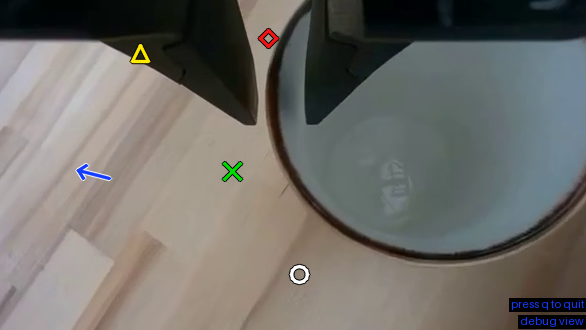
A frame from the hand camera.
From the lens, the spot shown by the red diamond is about 9.5 inches away.
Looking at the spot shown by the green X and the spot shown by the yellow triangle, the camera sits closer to the spot shown by the yellow triangle.
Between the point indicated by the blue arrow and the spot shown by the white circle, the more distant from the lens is the point indicated by the blue arrow.
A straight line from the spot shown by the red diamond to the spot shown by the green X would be 3.9 inches long.
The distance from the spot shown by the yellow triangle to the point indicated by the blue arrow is 8.5 inches.
